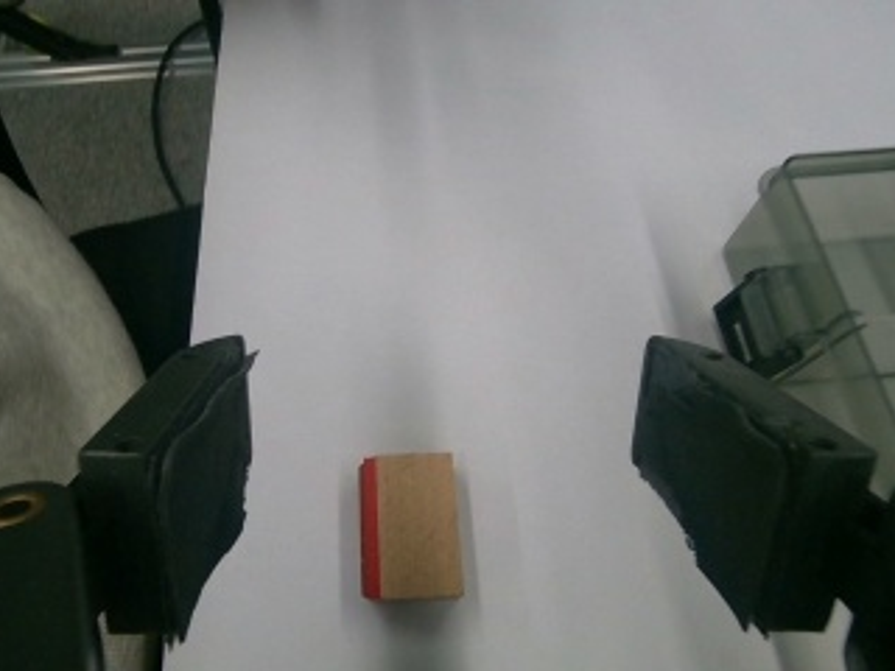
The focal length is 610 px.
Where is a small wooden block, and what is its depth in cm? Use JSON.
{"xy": [412, 568], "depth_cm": 14.7}
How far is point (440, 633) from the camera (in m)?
0.155
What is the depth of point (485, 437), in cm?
17.5
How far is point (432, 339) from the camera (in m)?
0.189
